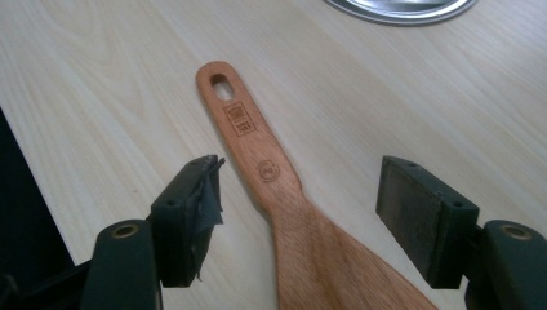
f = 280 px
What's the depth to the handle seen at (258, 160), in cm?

14.2 cm.

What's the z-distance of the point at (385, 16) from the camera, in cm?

19.2 cm.

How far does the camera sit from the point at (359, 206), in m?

0.143 m.

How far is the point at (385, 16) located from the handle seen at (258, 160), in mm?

139 mm.

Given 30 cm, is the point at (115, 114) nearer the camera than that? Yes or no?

Yes.

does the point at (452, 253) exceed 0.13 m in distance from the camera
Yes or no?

No.

